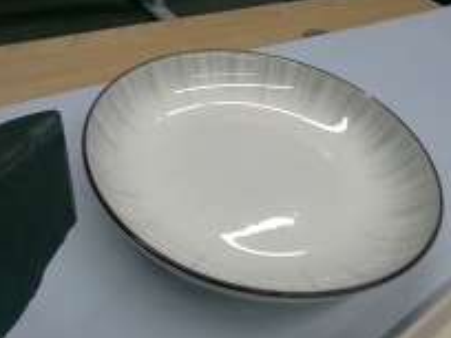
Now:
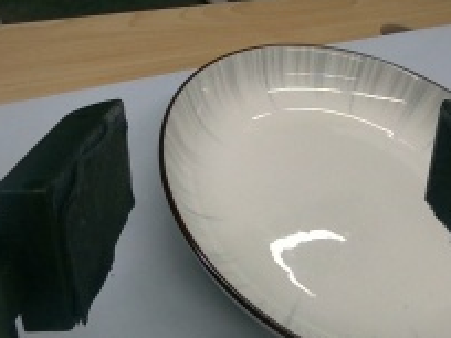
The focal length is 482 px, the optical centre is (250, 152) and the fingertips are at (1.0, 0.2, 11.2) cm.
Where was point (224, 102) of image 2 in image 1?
[144, 101]
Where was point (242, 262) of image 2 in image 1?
[156, 226]
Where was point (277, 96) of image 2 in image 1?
[194, 93]
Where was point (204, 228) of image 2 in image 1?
[124, 202]
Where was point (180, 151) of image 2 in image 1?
[103, 142]
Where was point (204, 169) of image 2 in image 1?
[126, 156]
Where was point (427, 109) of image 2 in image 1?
[327, 95]
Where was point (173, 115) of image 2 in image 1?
[96, 115]
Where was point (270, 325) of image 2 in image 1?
[179, 269]
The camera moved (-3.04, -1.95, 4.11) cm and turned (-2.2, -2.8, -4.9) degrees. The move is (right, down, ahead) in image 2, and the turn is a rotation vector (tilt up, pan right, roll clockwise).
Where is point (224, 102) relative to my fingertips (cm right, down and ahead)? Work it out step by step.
Match in image 1: (144, 101)
Lens distortion: small
Without the rotation = (144, 101) rotated by (2.2, 2.8, 4.9) degrees = (173, 75)
Shift in x = 173 − 224 = -51 px
Pixels from centre = 173 − 250 = -77 px
Depth = (focal length × move right − pixels from centre × move ahead) / shift = (482 × (-3.04) − (-77) × 4.11) / (-51) = (-1465.28 − (-316.47)) / (-51) = -1148.81 / (-51) = 22.5 cm
Right of the camera = (x − centre x) × depth / focal length = (224 − 250) × 22.5 / 482 = -1.2 cm
Down from the camera = (y − centre y) × depth / focal length = (102 − 152) × 22.5 / 482 = -2.3 cm
From the fingertips = (right, down, depth) − fingertips = (-1.2, -2.3, 22.5) − (1.0, 0.2, 11.2) = (-2.2, -2.5, 11.3) cm
Is that point where the fingertips would close? no
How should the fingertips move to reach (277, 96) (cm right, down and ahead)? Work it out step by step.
Match in image 1: (194, 93)
Lens distortion: small
Without the rotation = (194, 93) rotated by (2.2, 2.8, 4.9) degrees = (224, 71)
Shift in x = 224 − 277 = -53 px
Pixels from centre = 224 − 250 = -26 px
Depth = (focal length × move right − pixels from centre × move ahead) / shift = (482 × (-3.04) − (-26) × 4.11) / (-53) = (-1465.28 − (-106.86)) / (-53) = -1358.42 / (-53) = 25.6 cm
Right of the camera = (x − centre x) × depth / focal length = (277 − 250) × 25.6 / 482 = 1.4 cm
Down from the camera = (y − centre y) × depth / focal length = (96 − 152) × 25.6 / 482 = -3.0 cm
From the fingertips = (right, down, depth) − fingertips = (1.4, -3.0, 25.6) − (1.0, 0.2, 11.2) = (0.4, -3.2, 14.4) cm
Is that point where the fingertips would close? no
